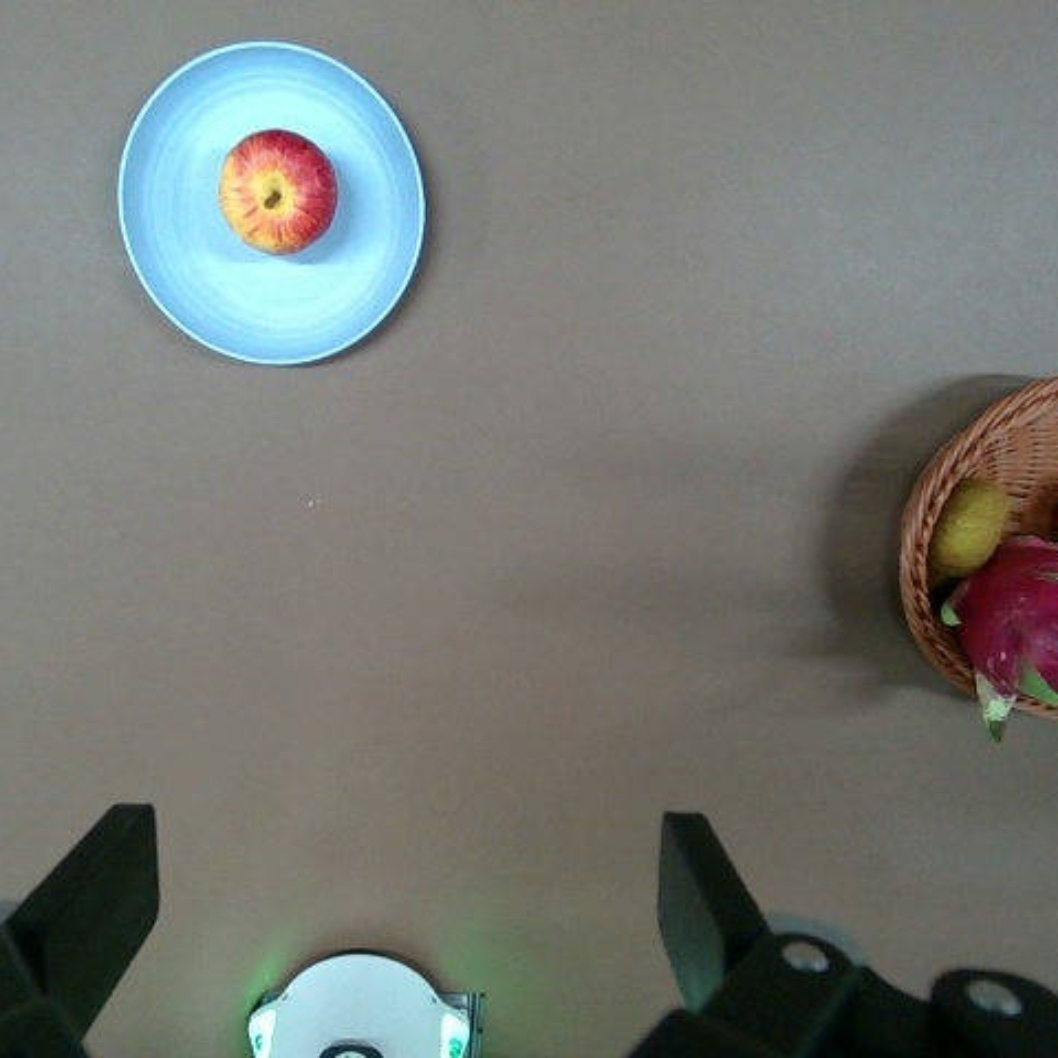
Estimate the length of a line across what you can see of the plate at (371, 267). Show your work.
Real size ≈ 19.7 cm
Opposite edges: (117, 202), (422, 202)
Apparent size = 422 - 117 = 305 px
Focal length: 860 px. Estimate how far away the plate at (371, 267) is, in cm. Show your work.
Distance from the camera = focal length · real size / apparent size = 860 · 19.7 / 305 = 55.5 cm
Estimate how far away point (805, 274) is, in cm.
59.5
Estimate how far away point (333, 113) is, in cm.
55.1
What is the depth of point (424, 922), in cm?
70.9
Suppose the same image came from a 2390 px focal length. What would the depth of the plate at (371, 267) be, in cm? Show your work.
Distance from the camera = focal length · real size / apparent size = 2390 · 19.7 / 305 = 154.4 cm
